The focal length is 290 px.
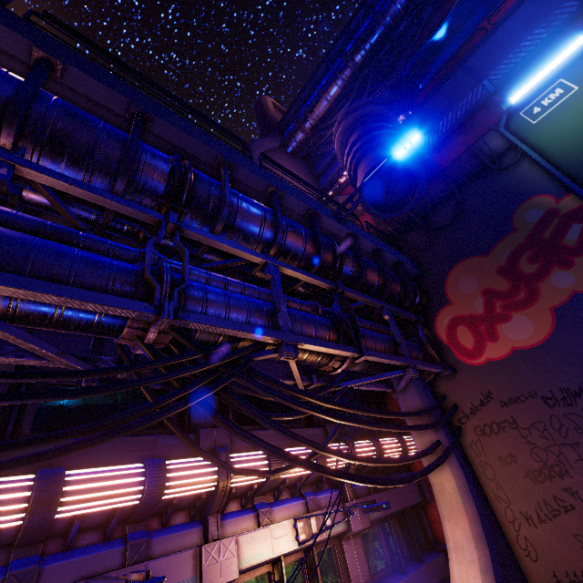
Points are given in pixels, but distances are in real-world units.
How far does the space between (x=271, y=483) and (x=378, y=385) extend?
493 cm

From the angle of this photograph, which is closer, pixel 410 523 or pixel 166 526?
pixel 166 526

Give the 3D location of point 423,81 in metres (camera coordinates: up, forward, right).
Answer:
(21.54, 29.91, 13.50)

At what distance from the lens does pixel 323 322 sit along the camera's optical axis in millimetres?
7723

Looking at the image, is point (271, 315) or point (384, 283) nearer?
point (271, 315)

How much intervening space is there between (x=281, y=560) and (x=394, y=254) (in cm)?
1055

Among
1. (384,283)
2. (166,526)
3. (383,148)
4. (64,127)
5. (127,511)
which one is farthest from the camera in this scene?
(383,148)

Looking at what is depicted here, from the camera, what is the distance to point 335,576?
8836 mm

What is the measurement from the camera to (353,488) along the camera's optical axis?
10.6m

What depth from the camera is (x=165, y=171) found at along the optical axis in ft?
19.3

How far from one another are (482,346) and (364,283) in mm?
5092

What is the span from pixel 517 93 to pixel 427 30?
29237mm

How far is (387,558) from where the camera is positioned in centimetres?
1023

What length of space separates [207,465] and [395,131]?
542 inches

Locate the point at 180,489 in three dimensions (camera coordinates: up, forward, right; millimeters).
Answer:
(-4450, 6547, -2486)

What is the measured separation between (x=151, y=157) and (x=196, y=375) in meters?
4.44

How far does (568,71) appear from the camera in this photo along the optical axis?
401 inches

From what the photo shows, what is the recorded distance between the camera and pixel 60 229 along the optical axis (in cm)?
529

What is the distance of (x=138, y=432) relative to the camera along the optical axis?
752 centimetres

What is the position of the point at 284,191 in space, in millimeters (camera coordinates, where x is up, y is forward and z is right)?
(2820, 8242, -193)

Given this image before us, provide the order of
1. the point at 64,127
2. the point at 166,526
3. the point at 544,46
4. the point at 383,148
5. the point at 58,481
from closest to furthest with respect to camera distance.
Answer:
the point at 64,127 → the point at 58,481 → the point at 166,526 → the point at 383,148 → the point at 544,46

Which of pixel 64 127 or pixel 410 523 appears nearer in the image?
pixel 64 127

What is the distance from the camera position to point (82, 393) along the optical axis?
3609mm
